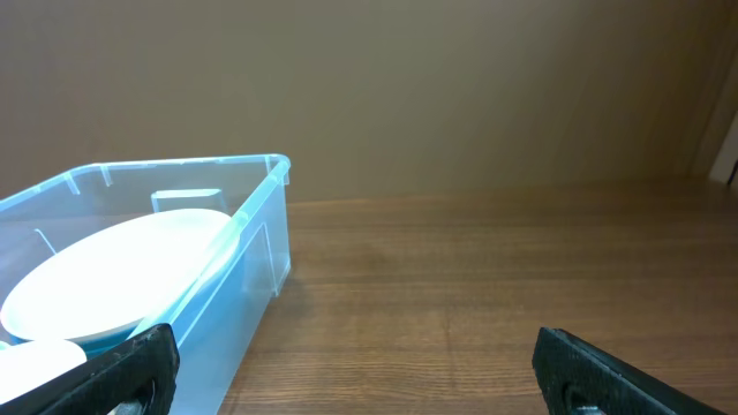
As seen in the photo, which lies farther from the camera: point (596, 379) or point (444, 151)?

Point (444, 151) is deeper.

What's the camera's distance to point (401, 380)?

12 in or so.

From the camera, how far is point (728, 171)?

Point (728, 171) sits about 23 in away.

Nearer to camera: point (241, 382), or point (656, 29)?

Point (241, 382) is closer.

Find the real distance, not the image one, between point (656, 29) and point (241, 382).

They're about 27 in apart.

